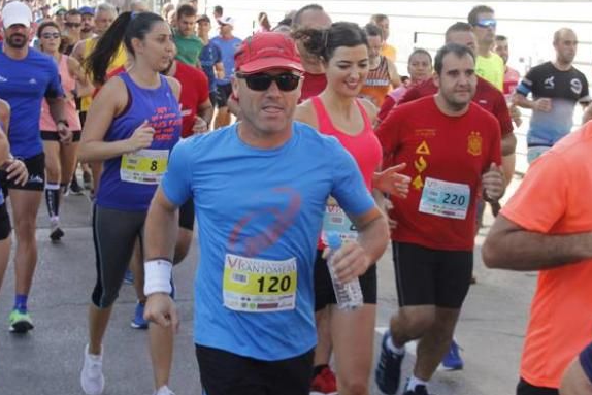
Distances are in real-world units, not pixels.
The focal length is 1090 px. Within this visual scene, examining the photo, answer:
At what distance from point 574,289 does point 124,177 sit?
318 centimetres

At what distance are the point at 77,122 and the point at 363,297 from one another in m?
7.41

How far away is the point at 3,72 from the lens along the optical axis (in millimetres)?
8162

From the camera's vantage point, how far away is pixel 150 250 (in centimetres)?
399

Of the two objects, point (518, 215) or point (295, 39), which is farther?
point (295, 39)

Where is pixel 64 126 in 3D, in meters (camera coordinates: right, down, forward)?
(-1.69, -0.52, 7.99)

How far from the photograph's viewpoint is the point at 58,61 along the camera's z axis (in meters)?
12.3

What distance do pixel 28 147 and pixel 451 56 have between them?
12.0 ft

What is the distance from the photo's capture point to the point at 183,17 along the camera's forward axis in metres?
12.4

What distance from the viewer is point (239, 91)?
12.6 feet

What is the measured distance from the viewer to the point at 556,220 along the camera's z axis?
3.39m

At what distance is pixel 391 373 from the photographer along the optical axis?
6.02m

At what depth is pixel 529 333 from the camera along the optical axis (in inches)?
141

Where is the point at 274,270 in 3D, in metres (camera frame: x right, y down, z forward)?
(-0.07, 0.25, 3.68)

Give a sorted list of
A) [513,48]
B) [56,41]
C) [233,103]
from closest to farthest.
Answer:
[233,103], [56,41], [513,48]

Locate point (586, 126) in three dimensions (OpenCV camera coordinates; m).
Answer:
(0.98, -0.24, 3.65)

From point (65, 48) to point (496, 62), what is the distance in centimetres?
711

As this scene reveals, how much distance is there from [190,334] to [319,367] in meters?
1.77

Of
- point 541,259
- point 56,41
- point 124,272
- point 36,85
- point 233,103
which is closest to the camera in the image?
point 541,259

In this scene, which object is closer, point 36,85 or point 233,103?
point 233,103

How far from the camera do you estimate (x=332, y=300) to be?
16.6ft

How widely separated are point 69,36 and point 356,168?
1299cm

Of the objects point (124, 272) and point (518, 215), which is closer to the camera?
point (518, 215)
